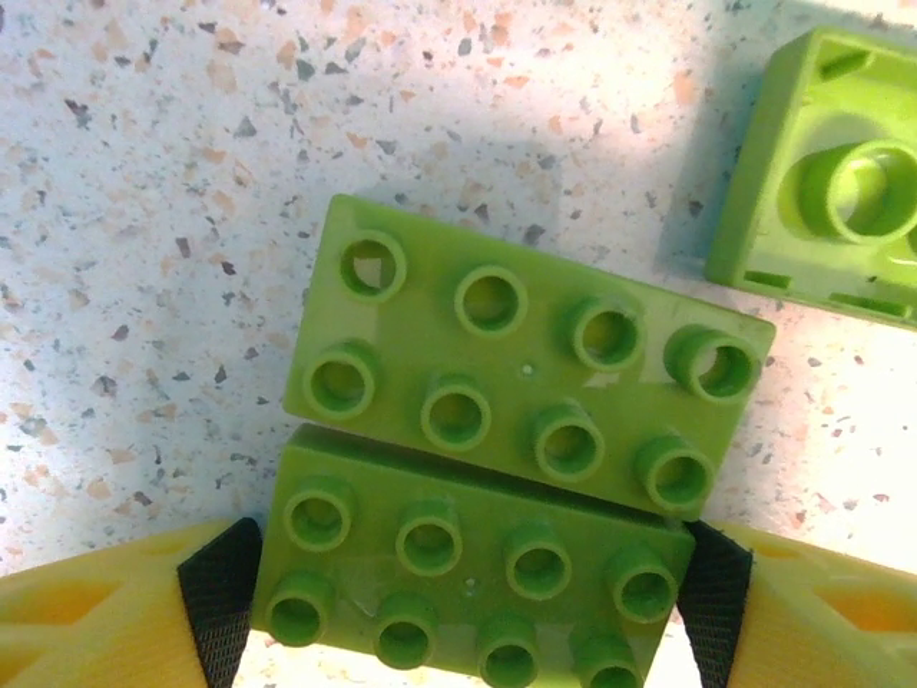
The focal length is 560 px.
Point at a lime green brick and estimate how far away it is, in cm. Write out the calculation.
Pixel: (480, 566)
Edge pixels: (267, 527), (664, 627)
Span in the image = √((664 − 267)² + (627 − 527)²) = 409 px
True span ≈ 6.1 cm
Distance = focal length × true span / span in the image = 560 × 6.1 / 409 = 8.4 cm
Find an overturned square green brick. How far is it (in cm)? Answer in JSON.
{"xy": [838, 178], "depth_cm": 7.0}
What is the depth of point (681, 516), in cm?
7.8
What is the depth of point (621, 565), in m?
0.079
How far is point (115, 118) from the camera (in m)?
0.079
